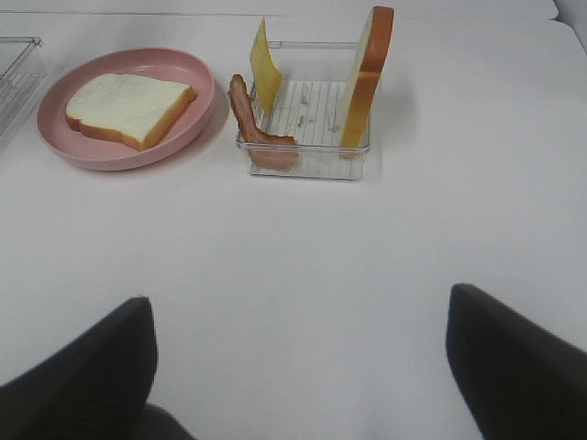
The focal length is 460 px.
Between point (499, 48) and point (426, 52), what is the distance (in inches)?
3.77

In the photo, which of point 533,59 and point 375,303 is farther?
point 533,59

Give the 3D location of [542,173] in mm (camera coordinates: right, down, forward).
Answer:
(253, -30, 471)

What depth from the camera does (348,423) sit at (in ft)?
1.074

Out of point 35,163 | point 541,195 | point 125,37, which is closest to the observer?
point 541,195

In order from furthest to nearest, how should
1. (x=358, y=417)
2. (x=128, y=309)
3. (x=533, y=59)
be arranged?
1. (x=533, y=59)
2. (x=358, y=417)
3. (x=128, y=309)

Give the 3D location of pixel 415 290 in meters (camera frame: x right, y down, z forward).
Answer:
(0.103, 0.074, 0.392)

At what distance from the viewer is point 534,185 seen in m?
0.460

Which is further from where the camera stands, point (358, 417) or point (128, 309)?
point (358, 417)

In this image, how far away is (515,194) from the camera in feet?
1.488

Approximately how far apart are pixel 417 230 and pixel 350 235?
0.063 metres

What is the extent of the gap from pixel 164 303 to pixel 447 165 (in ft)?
1.028

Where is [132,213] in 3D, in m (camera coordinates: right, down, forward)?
(-0.163, 0.010, 0.464)

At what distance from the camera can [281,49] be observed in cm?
56.9

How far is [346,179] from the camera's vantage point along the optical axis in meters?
0.476

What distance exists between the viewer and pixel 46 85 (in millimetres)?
613

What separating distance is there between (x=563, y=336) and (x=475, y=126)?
0.824ft

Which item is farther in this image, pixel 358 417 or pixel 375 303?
pixel 375 303

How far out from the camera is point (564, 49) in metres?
0.608

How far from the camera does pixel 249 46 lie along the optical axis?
0.652 meters

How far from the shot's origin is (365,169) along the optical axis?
0.487 m

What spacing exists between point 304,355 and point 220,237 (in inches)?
5.53

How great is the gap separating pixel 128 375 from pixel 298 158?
370 mm
